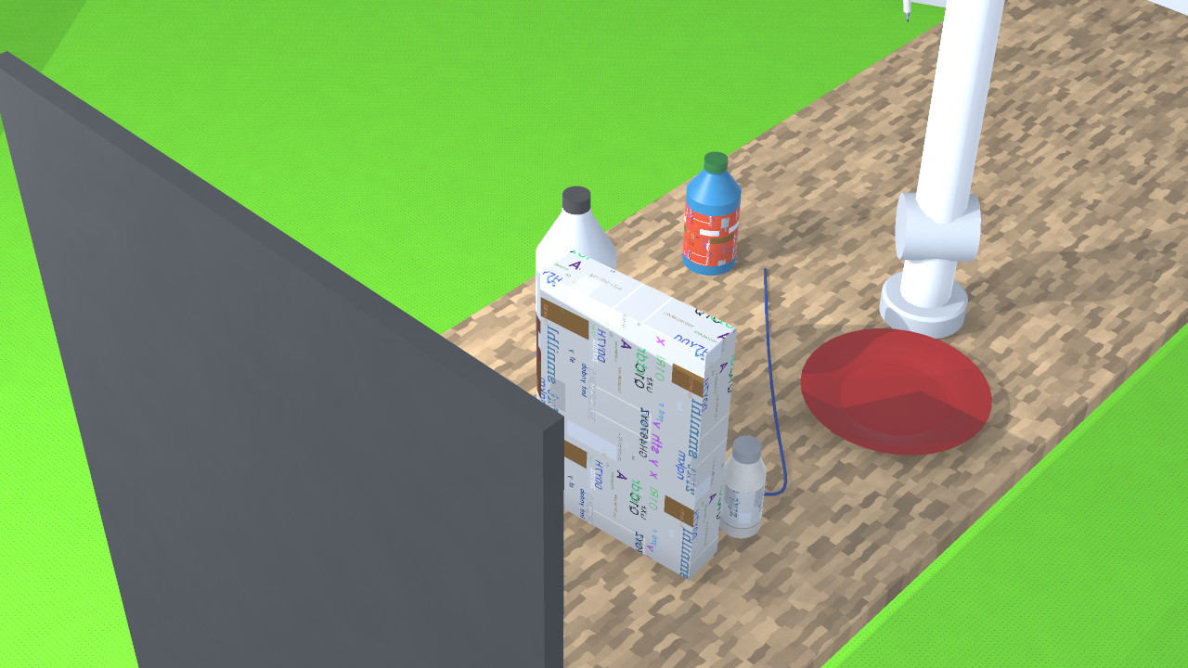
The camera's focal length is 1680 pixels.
**Question:** How far away does the box at 638,408 sit from the point where this was shot? I need it in cm. Number only.
**Answer:** 167

**Question:** Quick one: depth of point 32,349? I need it in cm. Number only.
**Answer:** 342

**Question:** Find the distance between the bottle at 742,489 and the camera. I need it in cm. Number only.
**Answer:** 177

**Question:** How far away does the plate at 896,391 sit from the point where this was shot? I need it in cm. Number only.
**Answer:** 199

